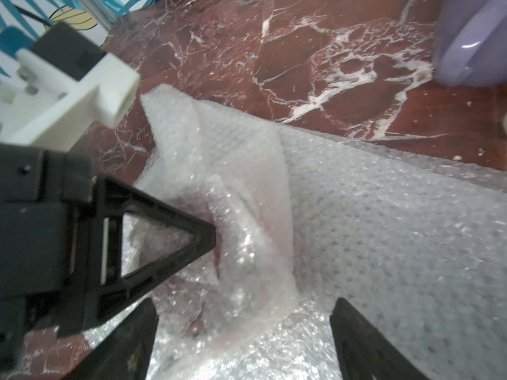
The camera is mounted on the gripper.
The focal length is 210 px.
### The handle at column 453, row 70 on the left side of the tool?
No

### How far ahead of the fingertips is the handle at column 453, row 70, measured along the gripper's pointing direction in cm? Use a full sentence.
The fingertips would draw even with the handle at column 453, row 70 after a forward move of 10.8 centimetres.

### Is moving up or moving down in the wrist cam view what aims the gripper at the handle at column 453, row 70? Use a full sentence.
To line up on the handle at column 453, row 70, the camera view shows the gripper should go up.

